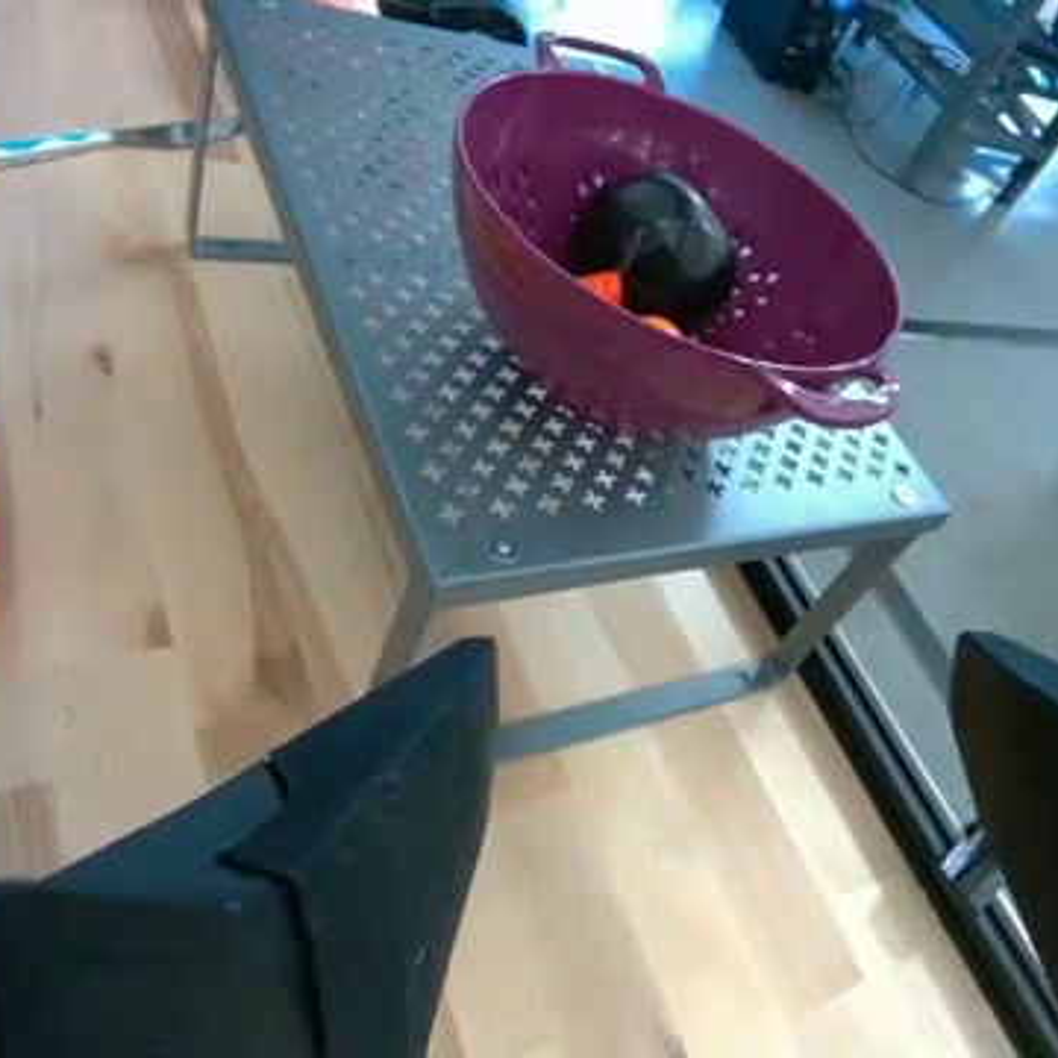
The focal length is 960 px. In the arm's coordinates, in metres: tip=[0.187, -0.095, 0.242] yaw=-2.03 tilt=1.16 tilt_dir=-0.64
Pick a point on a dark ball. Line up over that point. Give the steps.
Dark ball: at (659, 236)
Going straight down, the gripper lands: below the picture
Gap right in the picture: about 0.014 m
Gap up in the picture: about 0.220 m
Picture right, in the arm's axes = (cos(yaw), sin(yaw)) = (cos(-2.03), sin(-2.03)) = (-0.443, -0.896)
Picture up, in the arm's axes = (-sin(yaw), cos(yaw)) = (0.896, -0.443)
Move = gap right * picture right + gap up * picture up = 0.014 * (-0.443, -0.896) + 0.220 * (0.896, -0.443) = (0.191, -0.110) m
Target = tip + move = (0.187, -0.095) + (0.191, -0.110) = (0.378, -0.205) m
Length of the move = sqrt(0.191^2 + (-0.110)^2) = 0.220 m
Lined up before moving (within 0.02 m)? 0.220 >= 0.02, so no
